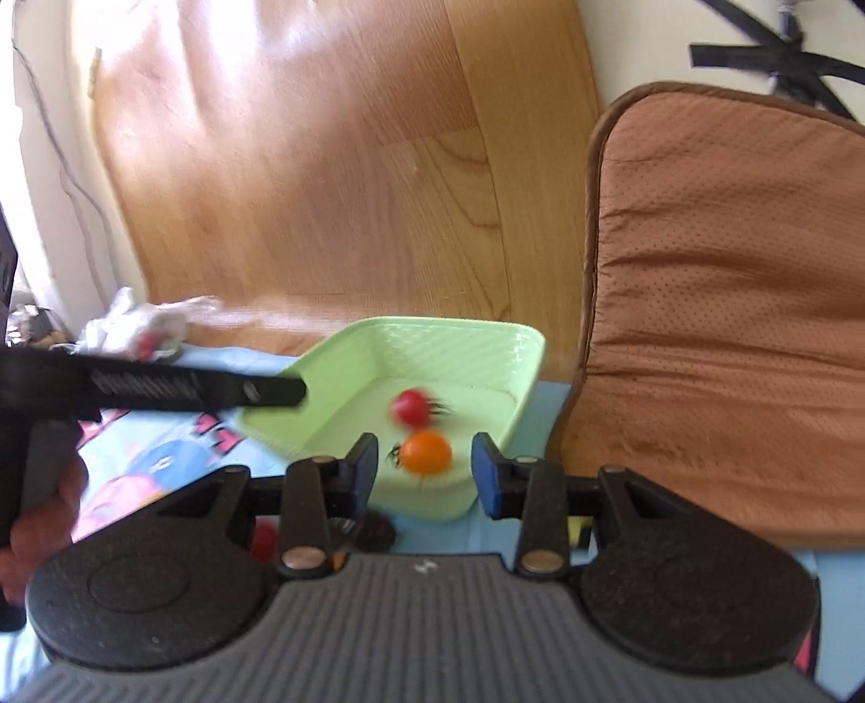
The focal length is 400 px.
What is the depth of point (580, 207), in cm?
26.9
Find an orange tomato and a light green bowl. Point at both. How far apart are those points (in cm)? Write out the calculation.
Orange tomato: at (425, 452), depth ≈ 22.4 cm
Light green bowl: at (481, 369), depth ≈ 30.8 cm
Difference across the image ≈ 6.2 cm
Depth difference = 30.8 − 22.4 = 8.4 cm
Distance = √(difference across the image² + depth difference²) = √(6.2² + 8.4²) = 10.4 cm
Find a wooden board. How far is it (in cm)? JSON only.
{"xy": [317, 164], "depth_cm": 33.2}
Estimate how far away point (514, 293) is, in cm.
33.4
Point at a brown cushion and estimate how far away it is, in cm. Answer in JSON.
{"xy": [722, 374], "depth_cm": 23.8}
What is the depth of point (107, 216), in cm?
59.0
